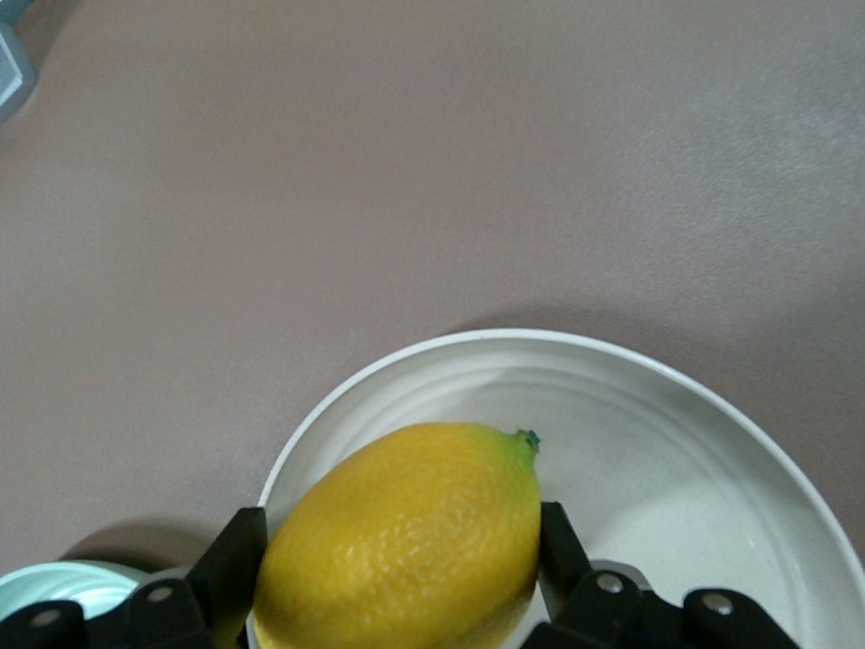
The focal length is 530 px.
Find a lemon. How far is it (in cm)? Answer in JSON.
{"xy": [400, 534], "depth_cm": 11.9}
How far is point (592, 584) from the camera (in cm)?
10.7
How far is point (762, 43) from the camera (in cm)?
15.6
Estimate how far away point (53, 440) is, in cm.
24.0
